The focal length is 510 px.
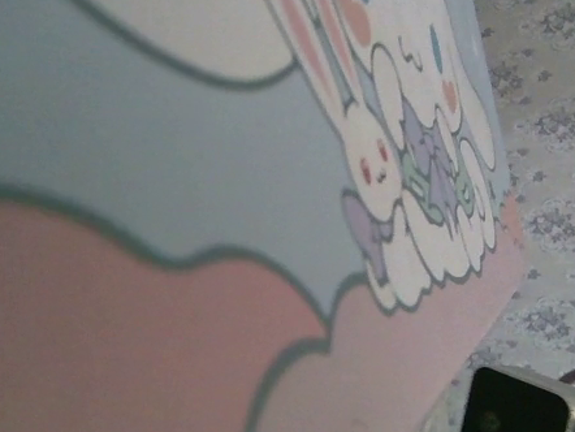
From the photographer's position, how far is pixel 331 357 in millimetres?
56

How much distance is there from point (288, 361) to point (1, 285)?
0.028 metres

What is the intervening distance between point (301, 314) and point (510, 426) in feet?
0.558

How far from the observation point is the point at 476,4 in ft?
2.109

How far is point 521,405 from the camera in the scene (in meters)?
0.186

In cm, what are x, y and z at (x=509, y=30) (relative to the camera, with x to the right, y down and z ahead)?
(26.5, -22.1, 62.6)

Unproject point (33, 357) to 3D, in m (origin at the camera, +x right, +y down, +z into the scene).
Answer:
(-0.017, 0.009, 0.033)

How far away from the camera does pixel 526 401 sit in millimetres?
185

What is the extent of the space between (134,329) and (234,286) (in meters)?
0.011

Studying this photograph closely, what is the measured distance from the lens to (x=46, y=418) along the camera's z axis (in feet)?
0.107

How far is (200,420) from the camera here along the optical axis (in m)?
0.041

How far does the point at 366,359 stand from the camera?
0.062 metres

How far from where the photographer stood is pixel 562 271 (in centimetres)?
59.6

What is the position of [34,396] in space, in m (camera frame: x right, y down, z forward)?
(-0.017, 0.012, 0.032)

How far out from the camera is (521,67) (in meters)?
0.620
